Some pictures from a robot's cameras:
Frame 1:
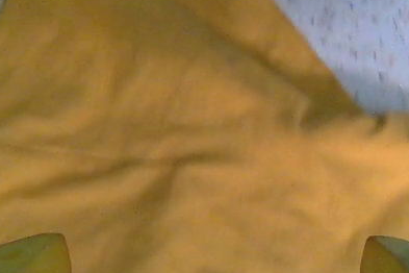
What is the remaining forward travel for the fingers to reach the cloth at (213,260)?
To be level with the cloth at (213,260), the gripper must still advance 6.8 centimetres.
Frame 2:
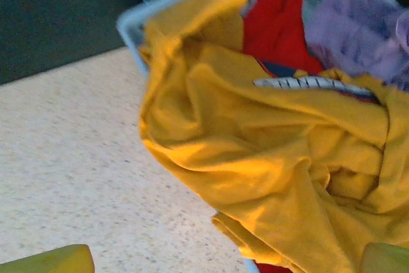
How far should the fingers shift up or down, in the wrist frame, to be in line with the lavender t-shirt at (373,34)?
Viewed through the wrist-mounted camera, the lavender t-shirt at (373,34) is displaced vertically from the gripper's boresight by 6.4 centimetres up.
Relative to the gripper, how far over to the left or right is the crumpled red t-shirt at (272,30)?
In the left-right direction, the crumpled red t-shirt at (272,30) is displaced from the claw by 5.8 centimetres right.
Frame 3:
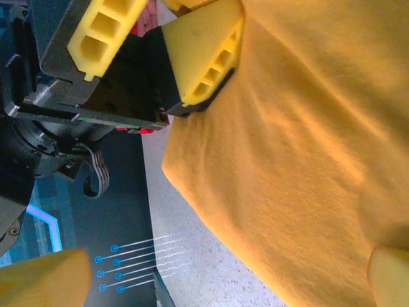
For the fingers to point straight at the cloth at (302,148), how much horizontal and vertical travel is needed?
The planar move that aligns the end effector with the cloth at (302,148) is 3.3 centimetres right and 2.1 centimetres up.
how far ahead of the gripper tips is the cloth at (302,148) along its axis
Along the gripper's pointing direction, the cloth at (302,148) lies ahead of the fingertips by 4.6 centimetres.
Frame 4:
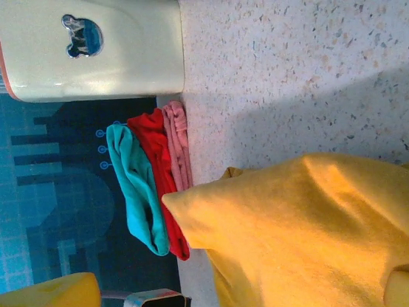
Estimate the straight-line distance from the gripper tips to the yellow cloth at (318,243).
The straight-line distance between the gripper tips and the yellow cloth at (318,243) is 3.7 centimetres.
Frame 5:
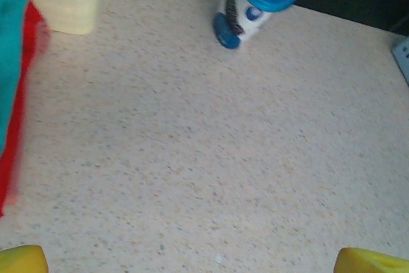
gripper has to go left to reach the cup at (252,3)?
No.
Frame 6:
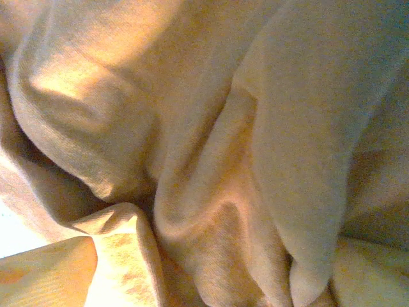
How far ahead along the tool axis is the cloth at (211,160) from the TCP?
The gripper's remaining advance to be level with the cloth at (211,160) is 0.8 centimetres.
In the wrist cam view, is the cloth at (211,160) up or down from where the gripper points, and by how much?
To bring the jaws onto the cloth at (211,160) vertically in the wrist view, the gripper should travel 3.3 centimetres up.
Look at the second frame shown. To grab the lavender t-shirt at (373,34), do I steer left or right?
To grasp the lavender t-shirt at (373,34), the jaws have to slide right.
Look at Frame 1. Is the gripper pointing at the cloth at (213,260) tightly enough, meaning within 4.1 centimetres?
No.
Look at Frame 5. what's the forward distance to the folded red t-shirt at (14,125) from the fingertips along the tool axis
Along where the gripper points, the separation between its tips and the folded red t-shirt at (14,125) is 16.8 centimetres.
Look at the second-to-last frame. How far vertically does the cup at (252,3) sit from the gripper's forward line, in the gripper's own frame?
For the arm to point straight at the cup at (252,3), its up/down shift in the gripper's own frame is 7.8 centimetres up.
